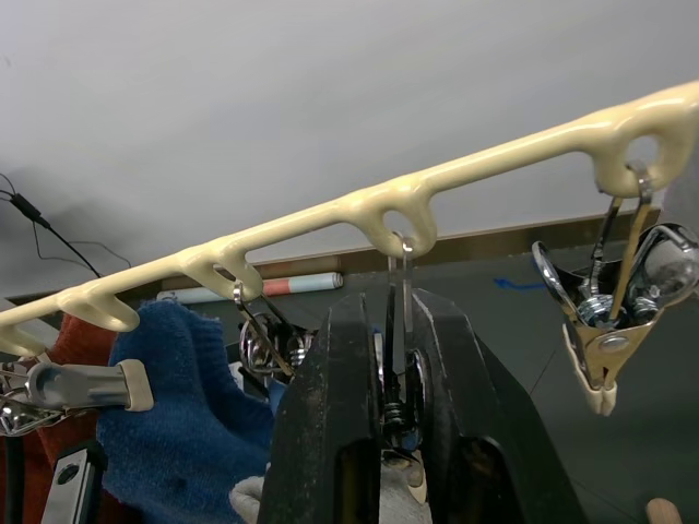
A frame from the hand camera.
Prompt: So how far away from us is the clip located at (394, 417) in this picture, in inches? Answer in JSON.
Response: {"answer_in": 3.3}

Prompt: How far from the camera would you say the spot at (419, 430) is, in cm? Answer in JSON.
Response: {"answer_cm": 7.7}

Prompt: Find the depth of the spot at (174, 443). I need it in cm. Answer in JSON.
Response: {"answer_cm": 14.4}

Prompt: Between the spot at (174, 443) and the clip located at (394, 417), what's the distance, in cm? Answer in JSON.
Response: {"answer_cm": 9.7}

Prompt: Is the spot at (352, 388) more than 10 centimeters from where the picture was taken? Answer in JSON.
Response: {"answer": false}

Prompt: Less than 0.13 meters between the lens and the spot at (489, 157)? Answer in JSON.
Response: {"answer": true}

